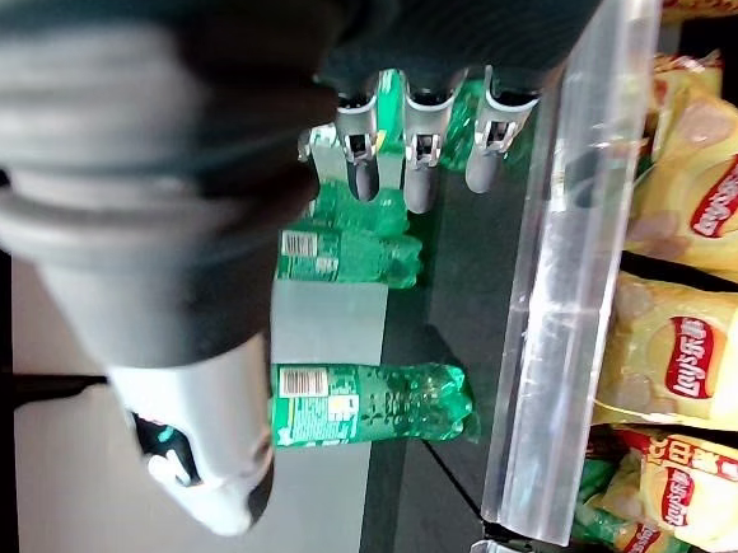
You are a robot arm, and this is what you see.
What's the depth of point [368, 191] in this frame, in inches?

About 7.5 in

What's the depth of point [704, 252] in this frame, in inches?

About 14.1 in

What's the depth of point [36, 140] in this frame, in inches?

About 1.7 in

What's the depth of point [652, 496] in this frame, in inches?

About 14.2 in

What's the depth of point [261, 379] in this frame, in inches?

About 2.9 in

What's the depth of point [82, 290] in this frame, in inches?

About 2.1 in

